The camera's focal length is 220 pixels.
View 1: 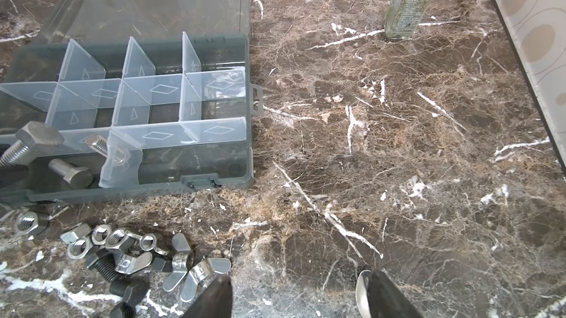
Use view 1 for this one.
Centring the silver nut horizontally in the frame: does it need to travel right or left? right
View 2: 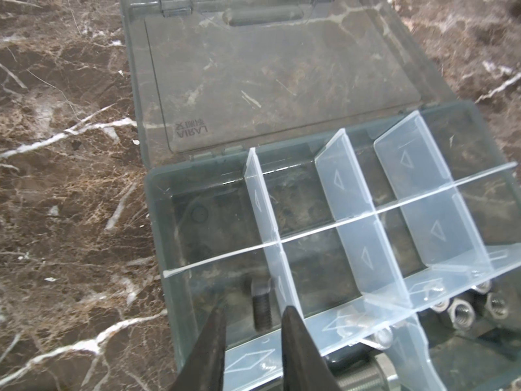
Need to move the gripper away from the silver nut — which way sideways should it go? left
